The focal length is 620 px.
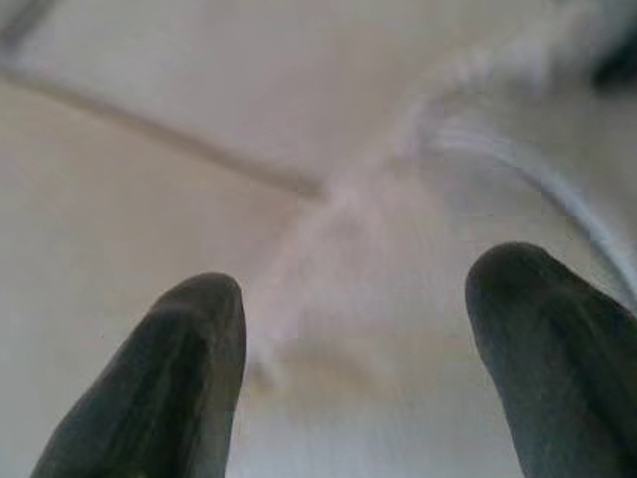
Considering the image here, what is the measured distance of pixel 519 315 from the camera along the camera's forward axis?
8.6 cm

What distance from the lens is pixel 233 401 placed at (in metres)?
0.092

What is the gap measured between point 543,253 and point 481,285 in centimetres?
1.1

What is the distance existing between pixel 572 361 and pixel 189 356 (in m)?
0.044

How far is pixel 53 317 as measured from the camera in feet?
1.435

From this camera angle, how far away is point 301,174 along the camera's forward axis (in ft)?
1.446

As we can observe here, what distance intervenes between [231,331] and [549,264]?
0.157 feet

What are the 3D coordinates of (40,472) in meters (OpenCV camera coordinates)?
(-0.028, 0.023, 0.062)

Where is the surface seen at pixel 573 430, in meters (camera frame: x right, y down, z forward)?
(0.028, 0.021, 0.070)

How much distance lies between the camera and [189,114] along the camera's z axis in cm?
53.5

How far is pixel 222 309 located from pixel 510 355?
4.1 centimetres

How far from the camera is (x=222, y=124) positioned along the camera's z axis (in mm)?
510

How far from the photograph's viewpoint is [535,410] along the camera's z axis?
80 millimetres

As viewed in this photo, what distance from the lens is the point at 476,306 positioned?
0.339 ft

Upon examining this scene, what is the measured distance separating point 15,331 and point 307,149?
0.816 feet

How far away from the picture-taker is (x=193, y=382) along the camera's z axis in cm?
7.0

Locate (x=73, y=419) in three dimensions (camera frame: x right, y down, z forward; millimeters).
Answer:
(-26, 19, 65)
